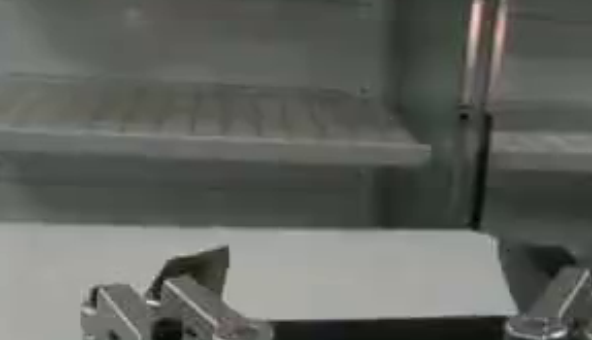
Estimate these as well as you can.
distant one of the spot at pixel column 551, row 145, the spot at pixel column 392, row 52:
The spot at pixel column 392, row 52.
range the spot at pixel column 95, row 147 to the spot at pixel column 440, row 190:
0.59 m.
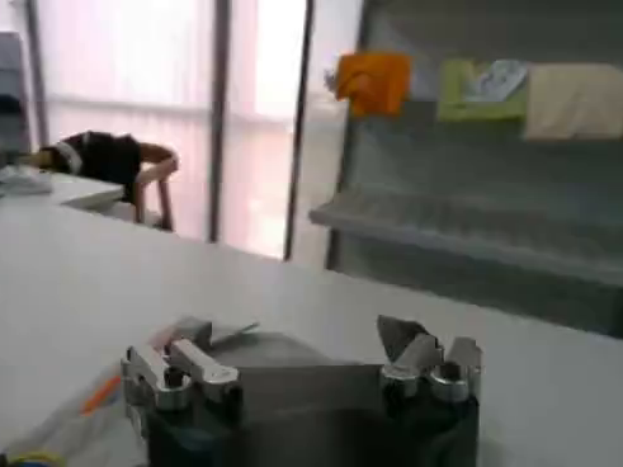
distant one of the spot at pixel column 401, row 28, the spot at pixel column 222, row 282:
The spot at pixel column 401, row 28.
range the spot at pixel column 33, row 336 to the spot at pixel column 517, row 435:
0.45 m.
